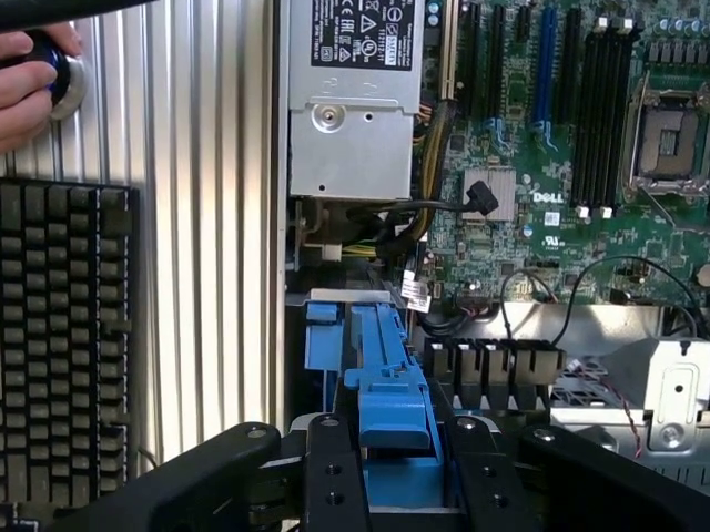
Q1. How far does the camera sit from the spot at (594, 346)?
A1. around 41.0 cm

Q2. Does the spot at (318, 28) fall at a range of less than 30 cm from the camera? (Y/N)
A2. Y

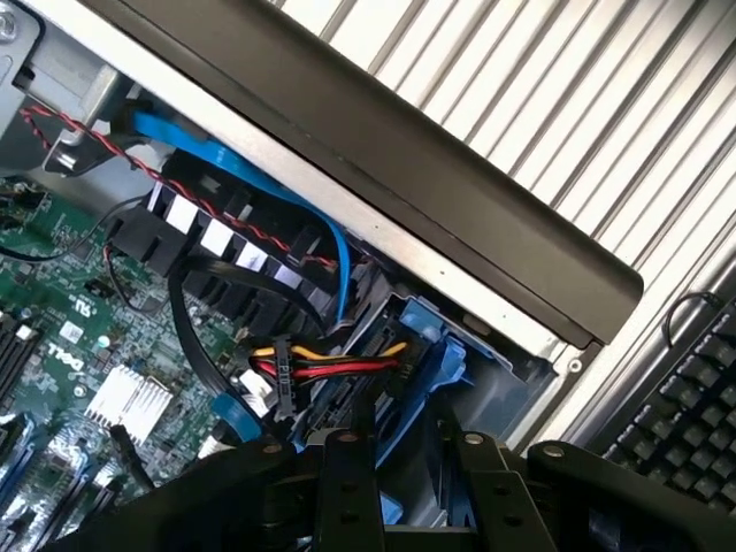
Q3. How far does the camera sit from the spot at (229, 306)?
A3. around 23.7 cm

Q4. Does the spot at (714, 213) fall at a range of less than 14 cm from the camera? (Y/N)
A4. N

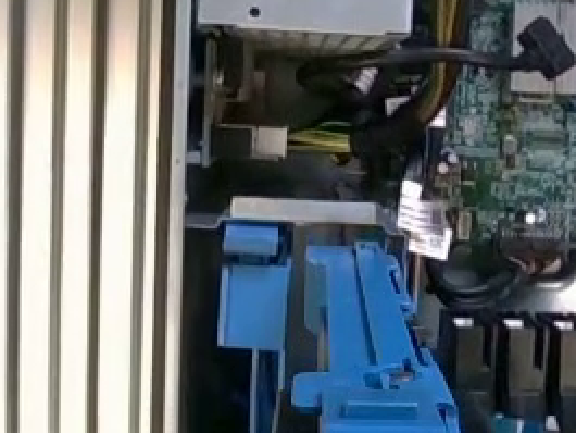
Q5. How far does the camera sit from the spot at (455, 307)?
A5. around 39.6 cm

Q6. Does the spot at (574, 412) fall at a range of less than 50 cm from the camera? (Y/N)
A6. Y

